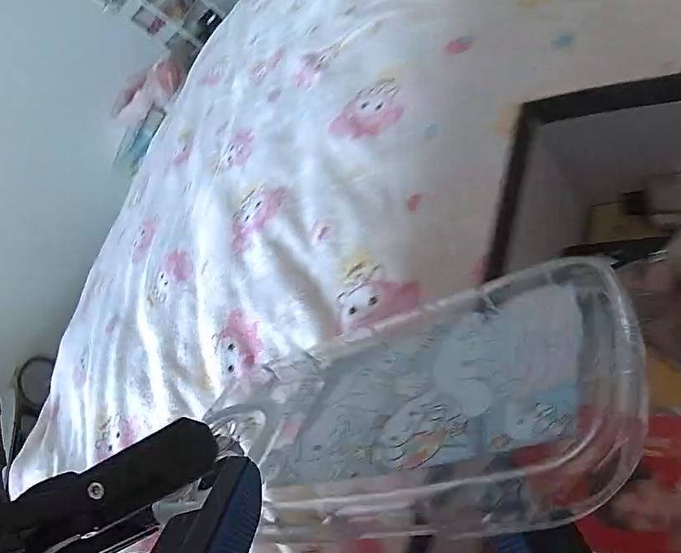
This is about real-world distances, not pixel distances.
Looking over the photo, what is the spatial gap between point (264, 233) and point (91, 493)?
0.42 metres

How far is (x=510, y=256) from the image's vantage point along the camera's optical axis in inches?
8.77

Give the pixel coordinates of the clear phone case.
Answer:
[459, 414]

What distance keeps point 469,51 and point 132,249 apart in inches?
22.79

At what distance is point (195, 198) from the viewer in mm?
701

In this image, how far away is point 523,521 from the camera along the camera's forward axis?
0.08 metres

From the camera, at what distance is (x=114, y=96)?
86.08 inches

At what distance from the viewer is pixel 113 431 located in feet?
1.75

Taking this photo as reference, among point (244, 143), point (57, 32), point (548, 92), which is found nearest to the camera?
point (548, 92)

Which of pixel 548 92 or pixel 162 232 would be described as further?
pixel 162 232

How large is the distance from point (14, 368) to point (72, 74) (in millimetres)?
1326

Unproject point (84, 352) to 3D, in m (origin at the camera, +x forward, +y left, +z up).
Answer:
(0.728, 0.399, -0.109)

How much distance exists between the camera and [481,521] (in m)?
0.09

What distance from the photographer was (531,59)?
0.38 meters

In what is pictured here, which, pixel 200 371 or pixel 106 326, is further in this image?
pixel 106 326

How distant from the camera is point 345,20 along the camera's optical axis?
26.09 inches

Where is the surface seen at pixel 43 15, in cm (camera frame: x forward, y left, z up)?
(190.6, 138.6, 125.2)

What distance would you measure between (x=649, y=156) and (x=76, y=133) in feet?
7.74
